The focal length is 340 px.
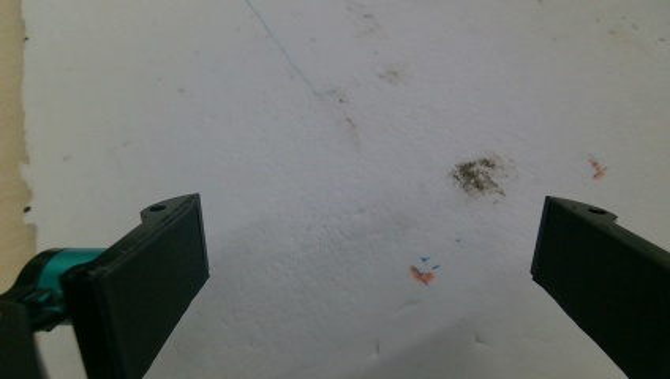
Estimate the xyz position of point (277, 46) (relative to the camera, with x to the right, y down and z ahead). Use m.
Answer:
(-0.034, -0.084, 0.200)

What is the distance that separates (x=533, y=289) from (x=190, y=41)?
21.6 cm

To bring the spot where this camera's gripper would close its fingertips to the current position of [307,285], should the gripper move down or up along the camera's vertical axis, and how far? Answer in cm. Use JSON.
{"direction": "down", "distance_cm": 2.8}

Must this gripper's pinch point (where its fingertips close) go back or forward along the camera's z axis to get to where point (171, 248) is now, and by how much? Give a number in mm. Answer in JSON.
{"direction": "back", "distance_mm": 36}

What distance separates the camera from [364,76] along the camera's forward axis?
0.612 feet

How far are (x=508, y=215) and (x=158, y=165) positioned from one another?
0.510 feet

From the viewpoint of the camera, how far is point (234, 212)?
14.4 centimetres

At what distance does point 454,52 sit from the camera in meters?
0.197

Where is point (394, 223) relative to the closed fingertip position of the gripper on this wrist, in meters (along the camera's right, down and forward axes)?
(0.015, 0.006, 0.028)

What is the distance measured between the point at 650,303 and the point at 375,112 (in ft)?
0.426

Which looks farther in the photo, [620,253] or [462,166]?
[462,166]

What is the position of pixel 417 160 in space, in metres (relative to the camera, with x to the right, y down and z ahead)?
(0.038, -0.013, 0.158)

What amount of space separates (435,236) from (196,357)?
0.098 metres

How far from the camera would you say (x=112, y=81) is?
185 millimetres

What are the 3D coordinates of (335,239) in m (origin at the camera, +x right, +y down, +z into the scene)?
(0.000, 0.020, 0.138)

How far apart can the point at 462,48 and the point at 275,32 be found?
111 millimetres

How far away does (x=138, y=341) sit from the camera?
0.064 metres

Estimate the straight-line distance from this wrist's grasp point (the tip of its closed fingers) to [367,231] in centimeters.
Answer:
2.8

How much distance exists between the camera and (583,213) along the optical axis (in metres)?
0.081

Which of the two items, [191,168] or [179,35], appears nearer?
[191,168]

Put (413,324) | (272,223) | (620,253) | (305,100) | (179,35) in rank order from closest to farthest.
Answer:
(620,253) < (413,324) < (272,223) < (305,100) < (179,35)

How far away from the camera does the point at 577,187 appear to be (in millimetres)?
150

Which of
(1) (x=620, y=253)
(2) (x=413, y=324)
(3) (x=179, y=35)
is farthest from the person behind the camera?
(3) (x=179, y=35)

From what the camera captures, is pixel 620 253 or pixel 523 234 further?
pixel 523 234

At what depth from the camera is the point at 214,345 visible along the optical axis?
0.118 meters

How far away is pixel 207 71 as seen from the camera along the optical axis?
0.619ft

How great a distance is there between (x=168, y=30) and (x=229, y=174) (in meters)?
0.119
